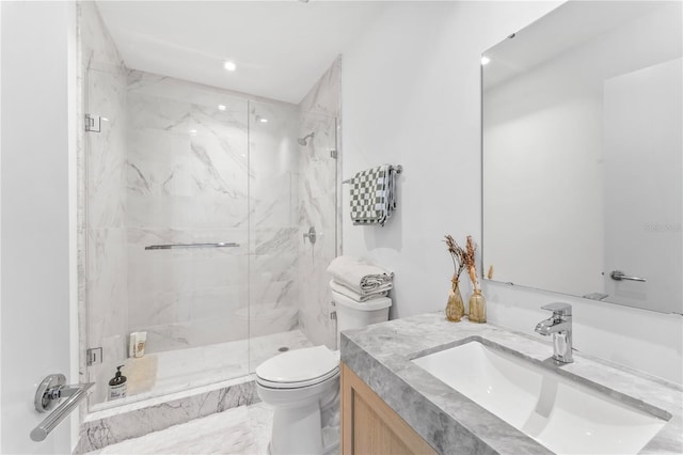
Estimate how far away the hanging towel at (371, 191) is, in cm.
158.7
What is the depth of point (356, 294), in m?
1.562
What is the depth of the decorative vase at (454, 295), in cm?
110.2
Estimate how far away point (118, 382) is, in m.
1.759
